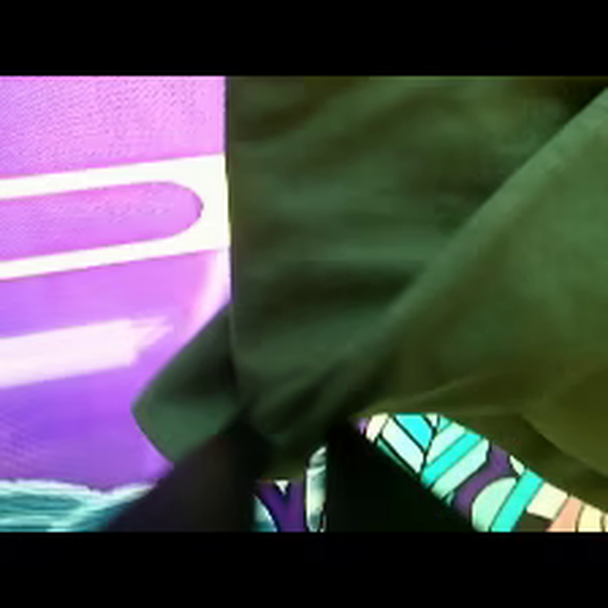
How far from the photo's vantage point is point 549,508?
0.851 feet

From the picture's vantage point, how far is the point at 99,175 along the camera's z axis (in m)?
0.184

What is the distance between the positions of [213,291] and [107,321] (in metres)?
0.034

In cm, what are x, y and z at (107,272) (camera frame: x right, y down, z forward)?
(-5.3, -1.3, 19.7)

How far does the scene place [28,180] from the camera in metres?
0.182

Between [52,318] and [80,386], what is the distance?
0.025 m

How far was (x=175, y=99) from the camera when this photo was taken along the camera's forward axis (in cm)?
17.8

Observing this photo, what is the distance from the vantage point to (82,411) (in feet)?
0.704

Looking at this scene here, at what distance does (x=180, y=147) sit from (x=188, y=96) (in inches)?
0.56

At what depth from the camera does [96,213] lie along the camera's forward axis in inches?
7.43

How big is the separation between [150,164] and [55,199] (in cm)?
2.9

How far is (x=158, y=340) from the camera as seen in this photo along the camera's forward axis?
20.8cm

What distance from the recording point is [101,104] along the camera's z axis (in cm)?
17.6

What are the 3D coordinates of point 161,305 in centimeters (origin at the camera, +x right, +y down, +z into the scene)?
(-3.8, -0.3, 20.3)

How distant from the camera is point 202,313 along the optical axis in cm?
20.6

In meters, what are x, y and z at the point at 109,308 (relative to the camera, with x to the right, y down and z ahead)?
(-0.054, -0.002, 0.202)

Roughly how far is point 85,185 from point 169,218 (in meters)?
0.025
